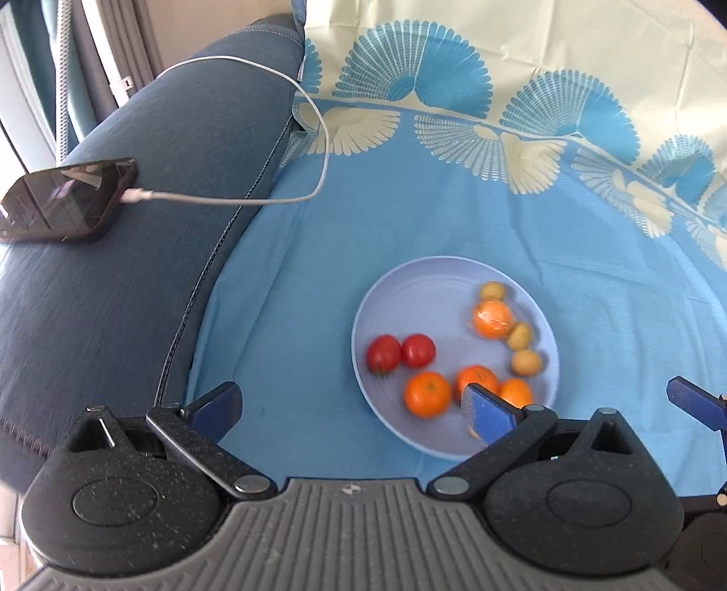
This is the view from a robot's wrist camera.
The blue patterned cloth at (619, 249): which way does the black phone have to move to get there, right or left?
=> right
Consider the blue patterned cloth at (619, 249). Is the plate at (430, 296) to its right or its left in the image?
=> left
Direction check: does moving the black phone to the red tomato at (417, 348) mean going left or right in the image?
=> right
Is the black phone supposed to come closer to the camera or go farther from the camera to get to the red tomato at (417, 348)?
=> farther
When the blue patterned cloth at (619, 249) is moved over to the black phone, does it end up farther from the camera or closer to it?
=> closer
The black phone is the target. Does the plate at (430, 296) need to go farther from the camera or closer to it to reach it? Answer with one word.
=> closer
Is the red tomato at (417, 348) wider than a width of 1 centimetre? (Y/N)
=> Y
